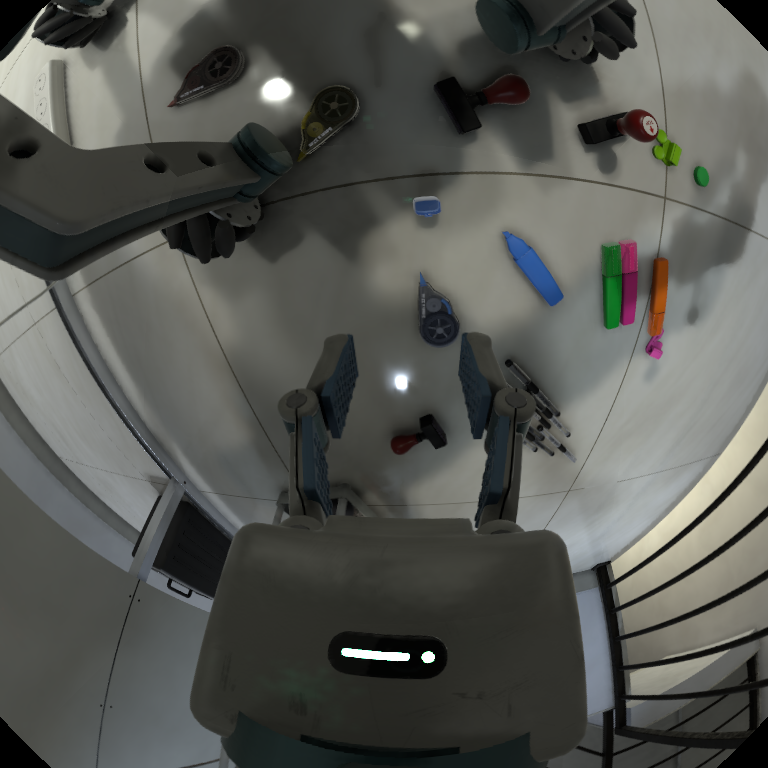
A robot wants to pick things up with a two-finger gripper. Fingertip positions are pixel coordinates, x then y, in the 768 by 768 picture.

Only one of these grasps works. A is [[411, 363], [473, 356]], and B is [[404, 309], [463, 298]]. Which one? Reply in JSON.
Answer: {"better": "B", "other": "misses"}

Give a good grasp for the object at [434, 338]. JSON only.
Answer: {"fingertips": [[401, 312], [470, 303]]}

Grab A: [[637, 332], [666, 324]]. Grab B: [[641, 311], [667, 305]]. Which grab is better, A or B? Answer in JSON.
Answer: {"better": "B", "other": "off_balance"}

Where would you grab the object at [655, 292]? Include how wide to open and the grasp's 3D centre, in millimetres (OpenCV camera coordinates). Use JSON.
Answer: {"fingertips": [[641, 283], [672, 277]], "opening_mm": 61, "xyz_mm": [353, -134, 267]}

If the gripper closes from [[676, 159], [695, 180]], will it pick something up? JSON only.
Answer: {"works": false, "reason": "finger_hits_object"}

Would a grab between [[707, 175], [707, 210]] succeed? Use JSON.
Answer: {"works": false, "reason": "slips"}

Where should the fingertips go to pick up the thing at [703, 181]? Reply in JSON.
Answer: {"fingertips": [[698, 157], [698, 193]]}

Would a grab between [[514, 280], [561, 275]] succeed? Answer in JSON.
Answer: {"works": true}

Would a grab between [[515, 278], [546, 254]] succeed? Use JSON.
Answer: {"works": true}

